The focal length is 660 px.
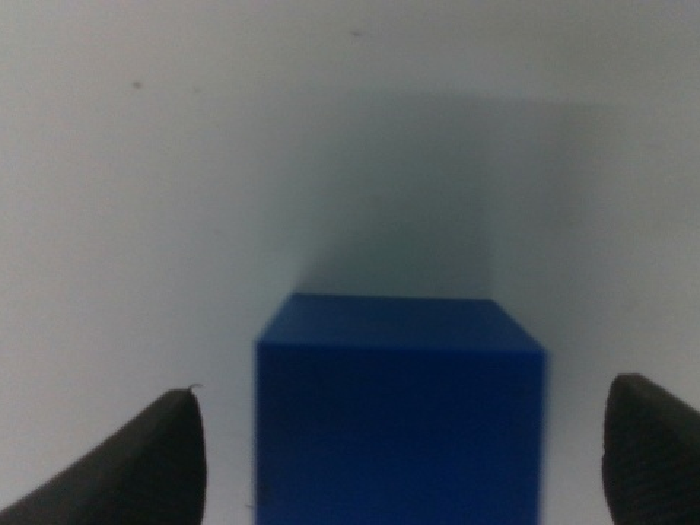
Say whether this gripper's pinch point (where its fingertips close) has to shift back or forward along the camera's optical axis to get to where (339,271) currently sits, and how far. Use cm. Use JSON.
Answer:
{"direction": "forward", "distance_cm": 5.2}

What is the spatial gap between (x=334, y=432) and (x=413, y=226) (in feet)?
0.21

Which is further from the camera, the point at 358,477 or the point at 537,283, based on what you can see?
the point at 537,283

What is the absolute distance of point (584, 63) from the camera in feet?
0.53

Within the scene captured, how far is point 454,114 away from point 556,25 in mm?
33

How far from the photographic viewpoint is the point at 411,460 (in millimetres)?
121

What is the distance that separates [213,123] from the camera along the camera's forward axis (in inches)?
6.63

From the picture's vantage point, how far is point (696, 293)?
0.17 metres

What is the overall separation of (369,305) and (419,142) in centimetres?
4.3

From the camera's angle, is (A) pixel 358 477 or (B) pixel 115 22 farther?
(B) pixel 115 22

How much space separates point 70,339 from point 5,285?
2.2cm

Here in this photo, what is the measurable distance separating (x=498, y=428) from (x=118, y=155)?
0.12 m

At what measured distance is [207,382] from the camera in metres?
0.18

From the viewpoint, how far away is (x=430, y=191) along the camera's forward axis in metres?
0.17

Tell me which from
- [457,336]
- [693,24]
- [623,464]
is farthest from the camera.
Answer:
[693,24]

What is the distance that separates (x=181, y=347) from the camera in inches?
6.92

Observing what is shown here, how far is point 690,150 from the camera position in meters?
0.16

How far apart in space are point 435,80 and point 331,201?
0.04 meters

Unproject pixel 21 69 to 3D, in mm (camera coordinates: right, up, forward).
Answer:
(-81, 48, 170)

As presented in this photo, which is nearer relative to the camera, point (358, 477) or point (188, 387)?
point (358, 477)

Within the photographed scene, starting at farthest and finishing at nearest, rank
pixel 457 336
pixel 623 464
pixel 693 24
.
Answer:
pixel 693 24, pixel 457 336, pixel 623 464

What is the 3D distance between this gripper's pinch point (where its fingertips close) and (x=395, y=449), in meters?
0.006

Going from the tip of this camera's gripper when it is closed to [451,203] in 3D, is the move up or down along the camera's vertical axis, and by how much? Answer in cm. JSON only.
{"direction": "up", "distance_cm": 4.4}

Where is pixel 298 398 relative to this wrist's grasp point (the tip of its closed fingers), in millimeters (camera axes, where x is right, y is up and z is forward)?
(-20, 4, 3)

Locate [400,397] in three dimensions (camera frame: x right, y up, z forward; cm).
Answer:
(0.9, -2.5, 12.0)

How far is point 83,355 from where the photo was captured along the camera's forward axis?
0.18 m

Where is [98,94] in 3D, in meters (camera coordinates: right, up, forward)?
(-0.062, 0.042, 0.169)
